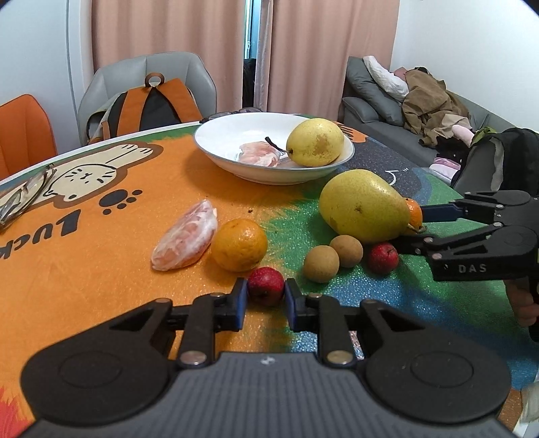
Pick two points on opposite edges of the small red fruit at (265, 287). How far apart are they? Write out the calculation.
Real span ≈ 2.6 cm
Edges: (265, 266), (265, 306)
Span in the image = 306 - 266 = 40 px
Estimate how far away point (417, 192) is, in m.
0.302
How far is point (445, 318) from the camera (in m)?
0.154
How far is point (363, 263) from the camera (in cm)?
19.8
